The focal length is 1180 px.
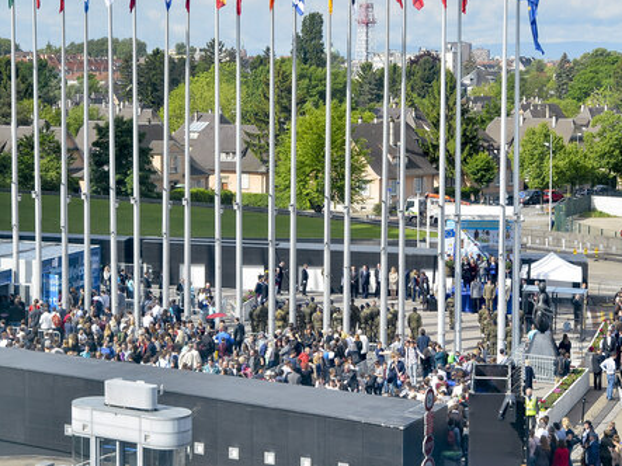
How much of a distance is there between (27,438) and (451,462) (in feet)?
27.0

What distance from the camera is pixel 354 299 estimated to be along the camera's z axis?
39.7 m

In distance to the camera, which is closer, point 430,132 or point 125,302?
point 125,302

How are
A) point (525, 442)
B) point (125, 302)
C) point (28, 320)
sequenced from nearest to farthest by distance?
point (525, 442), point (28, 320), point (125, 302)

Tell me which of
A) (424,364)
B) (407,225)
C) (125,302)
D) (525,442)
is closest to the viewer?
(525,442)

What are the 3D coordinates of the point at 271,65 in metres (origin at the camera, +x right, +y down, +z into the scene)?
(-1.15, -4.90, 34.21)

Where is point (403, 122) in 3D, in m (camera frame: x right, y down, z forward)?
(2.42, -2.88, 30.64)

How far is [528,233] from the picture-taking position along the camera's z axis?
216 feet

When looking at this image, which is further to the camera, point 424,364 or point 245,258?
point 245,258

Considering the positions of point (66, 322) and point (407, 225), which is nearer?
point (66, 322)

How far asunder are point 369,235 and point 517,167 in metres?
30.5

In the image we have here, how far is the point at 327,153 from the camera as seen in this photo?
34.3 metres

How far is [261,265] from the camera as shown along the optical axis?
1625 inches

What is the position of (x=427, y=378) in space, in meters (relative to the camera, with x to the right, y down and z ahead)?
(2.58, 3.21, 26.14)

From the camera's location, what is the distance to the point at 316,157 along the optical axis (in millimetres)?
68456

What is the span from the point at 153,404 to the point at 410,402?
528 centimetres

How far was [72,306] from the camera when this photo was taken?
37.3 m

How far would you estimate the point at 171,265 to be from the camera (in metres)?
43.0

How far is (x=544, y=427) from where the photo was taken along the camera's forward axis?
2224cm

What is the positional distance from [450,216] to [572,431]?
16.4 m

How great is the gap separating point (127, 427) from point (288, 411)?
3392 mm

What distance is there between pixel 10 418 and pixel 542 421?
33.8 feet

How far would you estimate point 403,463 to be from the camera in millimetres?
20149
